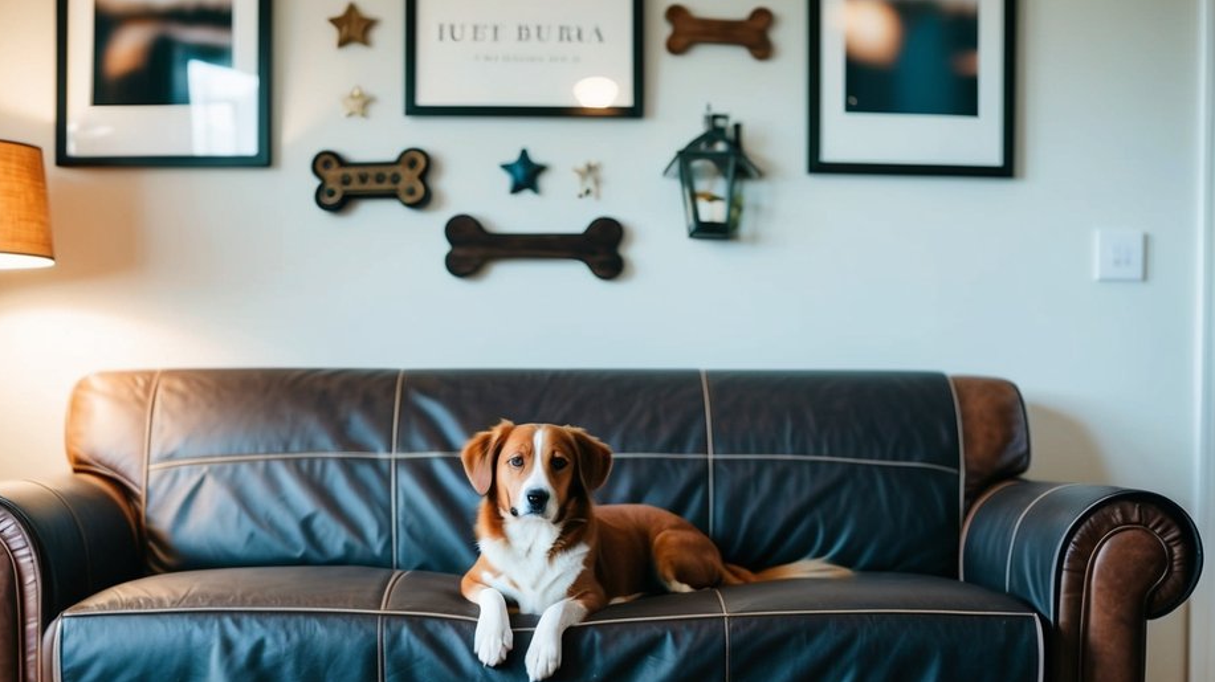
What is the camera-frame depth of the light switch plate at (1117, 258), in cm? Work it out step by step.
Edge pixels: (1119, 228), (1119, 282)
True span across the line of sight: about 14.2 cm
Span in pixels = 282 - 228 = 54 px
Focal length: about 1340 px
Depth = focal length * true span / span in pixels = 1340 * 14.2 / 54 = 352.4 cm
